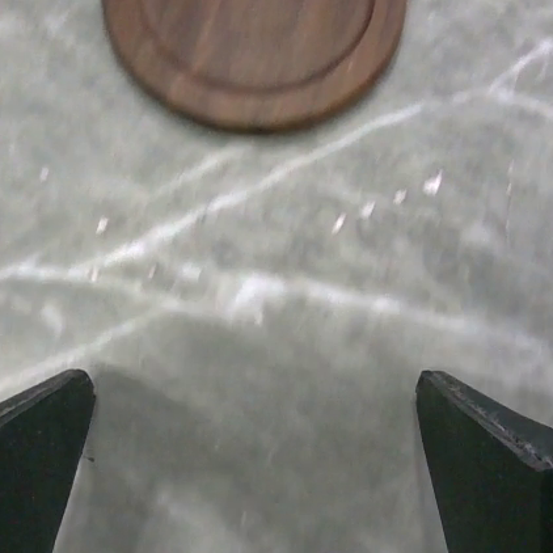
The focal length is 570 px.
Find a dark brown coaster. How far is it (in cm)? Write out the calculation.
Position in the image: (254, 53)
Opposite edges: (123, 65), (387, 65)
Apparent size = 387 - 123 = 264 px
Actual size ≈ 7.6 cm
Depth = focal length · actual size / apparent size = 570 · 7.6 / 264 = 16.4 cm
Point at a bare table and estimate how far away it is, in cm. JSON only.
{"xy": [495, 262], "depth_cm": 16.2}
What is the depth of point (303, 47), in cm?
16.4
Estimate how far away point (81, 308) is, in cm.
15.8
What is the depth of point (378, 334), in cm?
15.8
